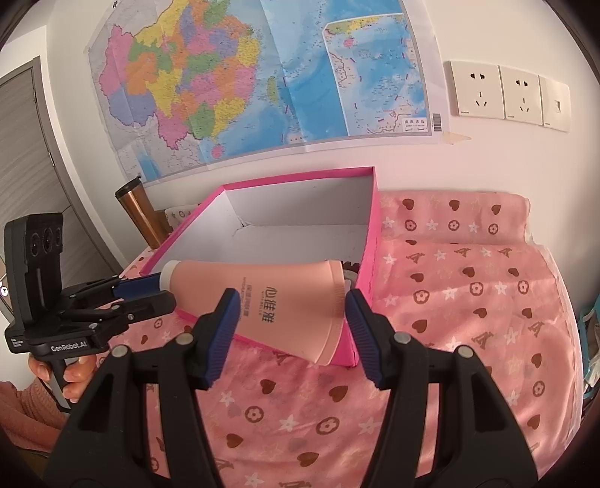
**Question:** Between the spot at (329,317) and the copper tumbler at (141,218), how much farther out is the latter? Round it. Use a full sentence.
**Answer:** The difference in camera distance, the copper tumbler at (141,218) minus the spot at (329,317), is 0.40 m.

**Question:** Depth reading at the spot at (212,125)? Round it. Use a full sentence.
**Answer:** The picture puts the spot at (212,125) at a depth of 0.41 m.

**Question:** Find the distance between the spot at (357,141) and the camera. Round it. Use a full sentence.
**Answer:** From where the picture was taken, the spot at (357,141) is about 0.33 m away.

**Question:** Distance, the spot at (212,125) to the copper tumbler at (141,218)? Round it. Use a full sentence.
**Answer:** The real-world distance between the spot at (212,125) and the copper tumbler at (141,218) is approximately 0.31 m.

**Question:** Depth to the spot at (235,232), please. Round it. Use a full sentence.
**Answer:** The depth of the spot at (235,232) is 0.47 m.

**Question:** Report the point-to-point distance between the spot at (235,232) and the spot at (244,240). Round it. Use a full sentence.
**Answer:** The distance of the spot at (235,232) from the spot at (244,240) is about 0.04 m.

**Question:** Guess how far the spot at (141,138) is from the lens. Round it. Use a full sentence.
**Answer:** The estimated depth of the spot at (141,138) from the camera is 0.52 m.

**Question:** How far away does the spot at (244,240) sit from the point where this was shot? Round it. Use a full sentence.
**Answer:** Relative to the camera, the spot at (244,240) sits at a depth of 0.45 m.

